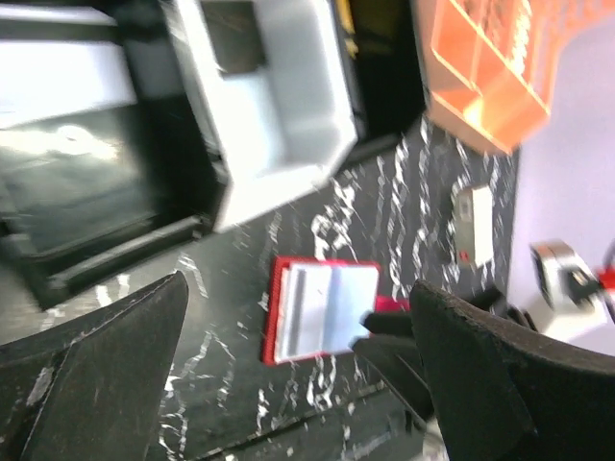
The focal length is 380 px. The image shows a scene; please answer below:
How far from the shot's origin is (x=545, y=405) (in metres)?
0.06

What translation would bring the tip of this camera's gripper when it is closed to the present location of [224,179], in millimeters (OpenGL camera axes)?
(-45, 52, -81)

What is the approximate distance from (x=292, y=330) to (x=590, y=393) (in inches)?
12.90

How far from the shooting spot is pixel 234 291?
334 millimetres

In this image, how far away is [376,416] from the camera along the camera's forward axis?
1.617ft

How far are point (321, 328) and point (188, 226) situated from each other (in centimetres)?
20.2

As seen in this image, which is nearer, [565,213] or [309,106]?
[309,106]

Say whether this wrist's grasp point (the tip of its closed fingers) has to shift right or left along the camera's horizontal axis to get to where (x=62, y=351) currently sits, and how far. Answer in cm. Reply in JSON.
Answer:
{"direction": "left", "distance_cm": 4.5}

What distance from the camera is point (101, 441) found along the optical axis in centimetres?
8.6

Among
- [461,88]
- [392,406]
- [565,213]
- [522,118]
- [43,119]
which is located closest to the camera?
[43,119]

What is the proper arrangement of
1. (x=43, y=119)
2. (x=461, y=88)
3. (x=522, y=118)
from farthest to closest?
(x=522, y=118)
(x=461, y=88)
(x=43, y=119)

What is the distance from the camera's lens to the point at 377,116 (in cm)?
41.5

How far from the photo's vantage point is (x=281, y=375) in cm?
37.7

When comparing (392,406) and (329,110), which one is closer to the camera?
(329,110)

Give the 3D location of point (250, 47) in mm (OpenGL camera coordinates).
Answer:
(-42, 156, -314)

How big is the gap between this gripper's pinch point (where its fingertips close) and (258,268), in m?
0.20

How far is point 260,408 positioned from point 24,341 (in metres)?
0.32

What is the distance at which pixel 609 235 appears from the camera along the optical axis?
66.5 cm

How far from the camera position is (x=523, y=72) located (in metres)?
0.52

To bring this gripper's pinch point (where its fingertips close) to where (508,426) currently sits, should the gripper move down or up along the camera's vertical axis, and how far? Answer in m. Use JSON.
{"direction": "down", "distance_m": 0.021}

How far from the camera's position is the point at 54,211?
9.31 inches

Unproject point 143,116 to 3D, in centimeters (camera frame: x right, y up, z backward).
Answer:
(-11.1, 8.3, -26.5)

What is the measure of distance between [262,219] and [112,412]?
262mm

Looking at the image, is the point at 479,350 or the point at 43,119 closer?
the point at 479,350

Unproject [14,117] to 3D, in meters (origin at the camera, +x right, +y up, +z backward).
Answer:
(-0.167, 0.068, -0.218)

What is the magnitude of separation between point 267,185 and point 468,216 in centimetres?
38.6

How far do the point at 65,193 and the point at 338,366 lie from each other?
1.075ft
